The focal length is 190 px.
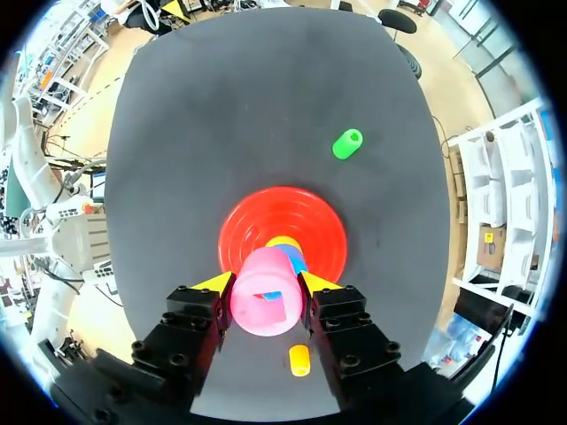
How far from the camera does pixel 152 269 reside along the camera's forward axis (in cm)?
26.3

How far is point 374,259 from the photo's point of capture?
24.1 centimetres

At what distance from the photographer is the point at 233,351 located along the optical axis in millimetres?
250

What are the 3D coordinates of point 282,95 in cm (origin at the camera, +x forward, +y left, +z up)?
(25.4, -1.4, 17.3)

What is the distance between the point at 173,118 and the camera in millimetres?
265

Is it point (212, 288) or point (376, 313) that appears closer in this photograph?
point (212, 288)

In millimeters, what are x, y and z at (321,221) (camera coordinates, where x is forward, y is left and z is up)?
(225, -59, -19)

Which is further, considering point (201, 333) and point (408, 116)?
point (408, 116)

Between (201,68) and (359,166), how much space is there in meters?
0.330

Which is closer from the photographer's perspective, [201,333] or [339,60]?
[201,333]

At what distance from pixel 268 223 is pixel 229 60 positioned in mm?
302

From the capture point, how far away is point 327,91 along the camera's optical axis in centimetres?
24.9

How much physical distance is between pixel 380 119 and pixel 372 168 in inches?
3.56

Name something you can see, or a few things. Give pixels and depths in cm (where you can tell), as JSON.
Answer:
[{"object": "green cylinder", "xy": [347, 144], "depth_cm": 20.5}, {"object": "orange cylinder", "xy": [300, 359], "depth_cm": 21.1}, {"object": "pink cylinder", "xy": [264, 304]}]

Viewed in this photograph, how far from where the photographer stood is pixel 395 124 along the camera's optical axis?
0.787 feet

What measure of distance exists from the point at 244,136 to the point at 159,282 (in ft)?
0.917

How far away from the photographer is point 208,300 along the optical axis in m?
0.072

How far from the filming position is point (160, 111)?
0.267 metres
